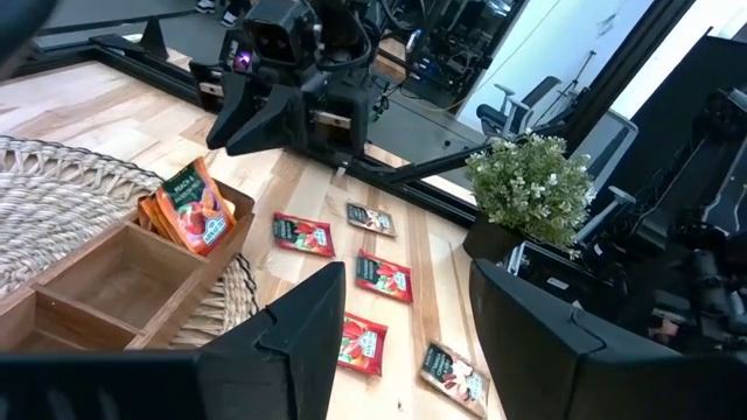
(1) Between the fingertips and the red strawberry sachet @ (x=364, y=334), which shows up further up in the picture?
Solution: The fingertips.
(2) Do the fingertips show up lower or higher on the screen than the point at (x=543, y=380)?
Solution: Higher.
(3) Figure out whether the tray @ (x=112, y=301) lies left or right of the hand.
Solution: Left.
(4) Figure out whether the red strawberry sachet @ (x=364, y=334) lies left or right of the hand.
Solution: Left.
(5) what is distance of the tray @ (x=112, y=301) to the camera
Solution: About 11.1 inches.
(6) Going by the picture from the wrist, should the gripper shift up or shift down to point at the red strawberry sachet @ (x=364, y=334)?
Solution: Down.
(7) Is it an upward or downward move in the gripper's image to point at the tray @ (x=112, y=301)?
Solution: Down.
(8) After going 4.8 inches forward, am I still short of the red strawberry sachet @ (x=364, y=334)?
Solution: Yes.
